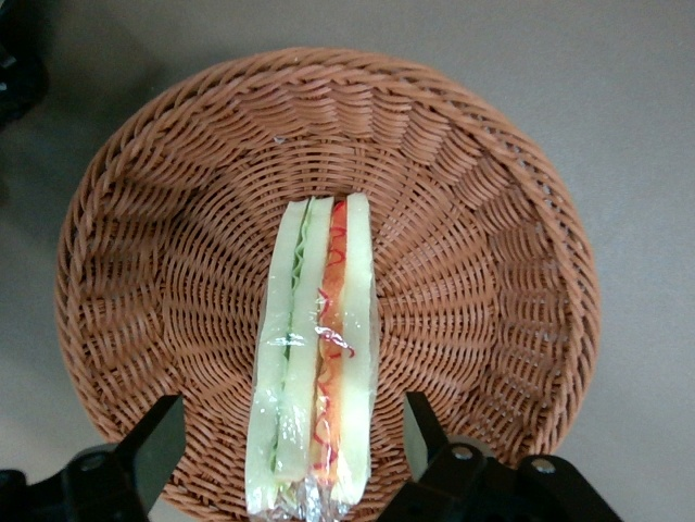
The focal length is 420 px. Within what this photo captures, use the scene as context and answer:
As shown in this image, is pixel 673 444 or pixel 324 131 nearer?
pixel 324 131

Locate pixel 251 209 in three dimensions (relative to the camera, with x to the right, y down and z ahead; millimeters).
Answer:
(-59, -34, 249)

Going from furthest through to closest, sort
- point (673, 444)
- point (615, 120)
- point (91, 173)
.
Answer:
point (673, 444) > point (615, 120) > point (91, 173)

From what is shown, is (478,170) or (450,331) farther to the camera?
(450,331)

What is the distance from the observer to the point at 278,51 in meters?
0.190

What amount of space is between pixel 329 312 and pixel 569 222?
0.399 ft

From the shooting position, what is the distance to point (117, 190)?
0.707 feet

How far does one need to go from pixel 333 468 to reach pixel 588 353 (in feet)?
0.468

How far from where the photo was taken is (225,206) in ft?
0.822

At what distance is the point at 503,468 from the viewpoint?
0.356ft

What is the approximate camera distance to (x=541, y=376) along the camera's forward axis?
0.769 ft

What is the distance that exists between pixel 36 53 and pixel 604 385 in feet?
1.354

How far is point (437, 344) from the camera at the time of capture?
0.262 m

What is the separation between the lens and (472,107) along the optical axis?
19.1 centimetres

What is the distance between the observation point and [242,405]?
0.287m

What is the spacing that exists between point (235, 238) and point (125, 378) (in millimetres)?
111

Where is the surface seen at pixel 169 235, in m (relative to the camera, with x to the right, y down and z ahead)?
(-0.111, -0.019, 0.257)

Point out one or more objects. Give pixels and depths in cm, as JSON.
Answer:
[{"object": "sandwich", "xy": [314, 358], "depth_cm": 18.4}, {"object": "round reddish-brown basket", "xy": [478, 238], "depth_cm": 24.9}]
